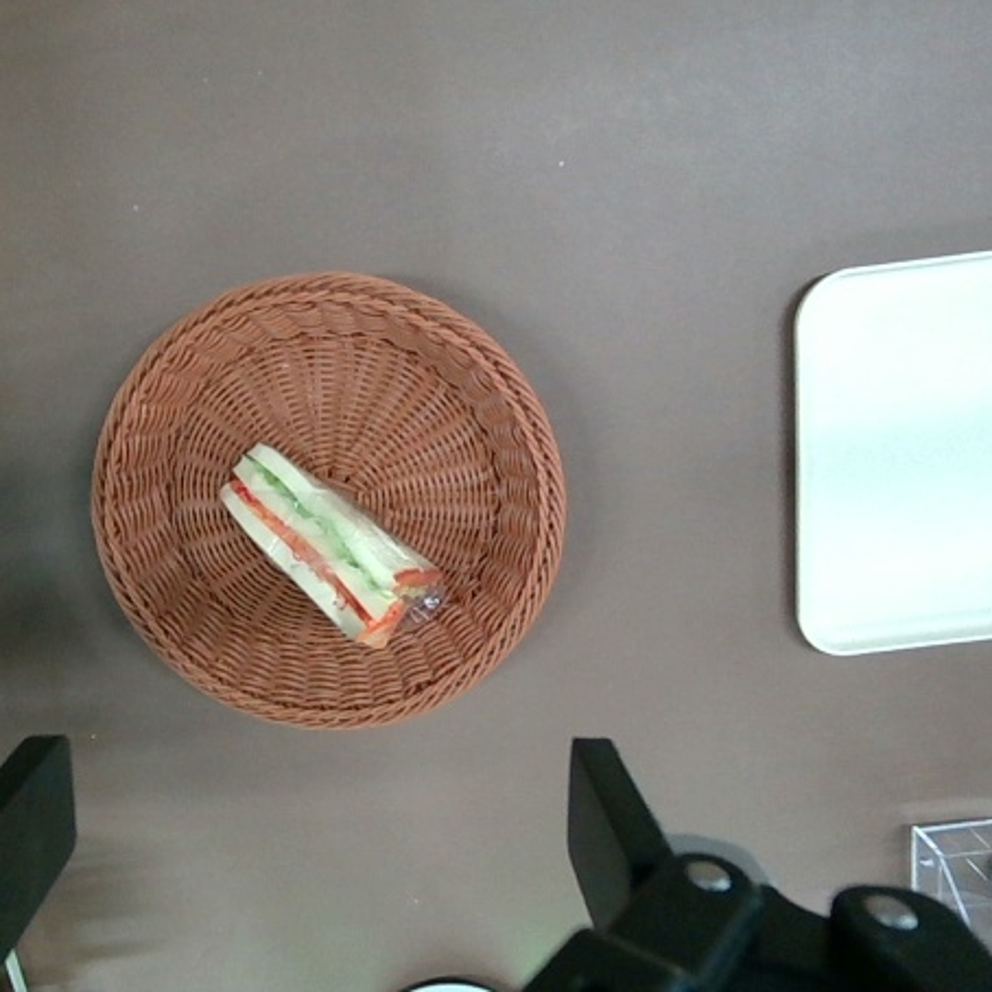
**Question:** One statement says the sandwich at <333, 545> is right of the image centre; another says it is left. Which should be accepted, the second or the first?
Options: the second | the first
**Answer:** the second

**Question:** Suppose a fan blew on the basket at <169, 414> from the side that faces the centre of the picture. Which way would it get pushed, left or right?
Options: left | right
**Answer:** left

